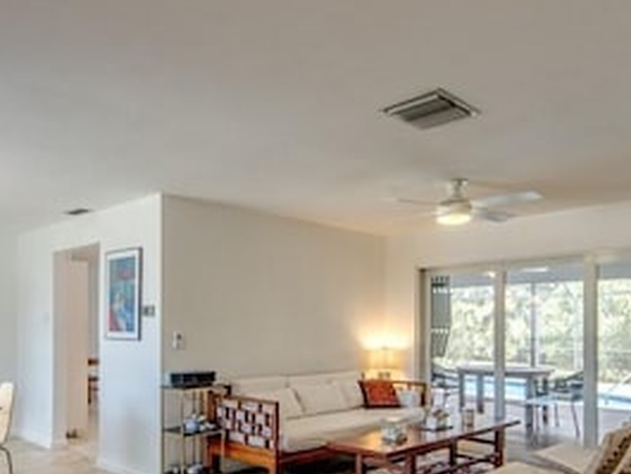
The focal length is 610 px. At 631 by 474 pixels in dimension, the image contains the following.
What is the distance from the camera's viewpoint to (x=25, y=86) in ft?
9.68

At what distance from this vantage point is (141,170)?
174 inches

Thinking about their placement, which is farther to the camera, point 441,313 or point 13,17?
point 441,313

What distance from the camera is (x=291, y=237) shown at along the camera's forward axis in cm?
633

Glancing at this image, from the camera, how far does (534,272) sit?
625 cm

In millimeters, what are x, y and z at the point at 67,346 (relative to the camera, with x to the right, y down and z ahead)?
(-2837, 1279, 6822)

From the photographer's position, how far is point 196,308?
5296mm

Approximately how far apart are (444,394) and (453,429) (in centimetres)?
205

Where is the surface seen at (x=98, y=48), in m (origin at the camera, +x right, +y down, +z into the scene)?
(-0.88, -0.73, 2.59)

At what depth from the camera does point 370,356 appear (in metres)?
7.10

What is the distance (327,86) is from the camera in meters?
2.97

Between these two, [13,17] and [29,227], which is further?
[29,227]

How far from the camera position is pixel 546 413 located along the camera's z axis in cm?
659

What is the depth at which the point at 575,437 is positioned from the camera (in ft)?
20.2

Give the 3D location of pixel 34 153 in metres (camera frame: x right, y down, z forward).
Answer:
(-1.82, -0.51, 4.02)

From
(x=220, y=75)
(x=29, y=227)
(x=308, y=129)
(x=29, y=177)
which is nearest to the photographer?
(x=220, y=75)

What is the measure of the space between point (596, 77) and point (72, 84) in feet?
7.78

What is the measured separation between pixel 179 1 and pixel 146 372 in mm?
3668

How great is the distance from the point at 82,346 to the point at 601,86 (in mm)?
6246

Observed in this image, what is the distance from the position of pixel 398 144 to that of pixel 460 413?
270cm

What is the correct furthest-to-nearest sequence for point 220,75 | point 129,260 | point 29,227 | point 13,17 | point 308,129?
1. point 29,227
2. point 129,260
3. point 308,129
4. point 220,75
5. point 13,17

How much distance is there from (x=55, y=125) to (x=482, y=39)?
2.29 meters

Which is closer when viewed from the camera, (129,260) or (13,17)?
(13,17)
